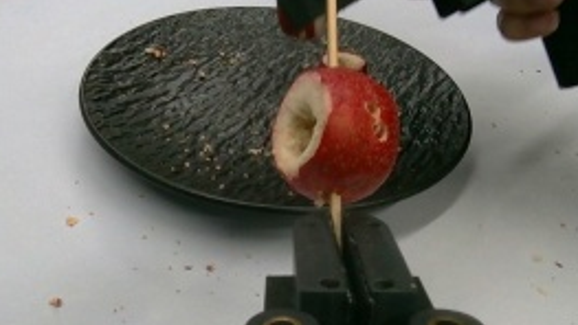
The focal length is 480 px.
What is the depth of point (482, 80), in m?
0.339
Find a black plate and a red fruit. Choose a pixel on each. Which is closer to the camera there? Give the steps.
Black plate: pixel (185, 82), depth: about 27.5 cm
Red fruit: pixel (337, 130), depth: about 8.7 cm
Depths: 8.7 < 27.5
Answer: red fruit
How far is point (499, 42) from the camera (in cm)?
39.0
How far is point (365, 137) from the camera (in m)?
0.087
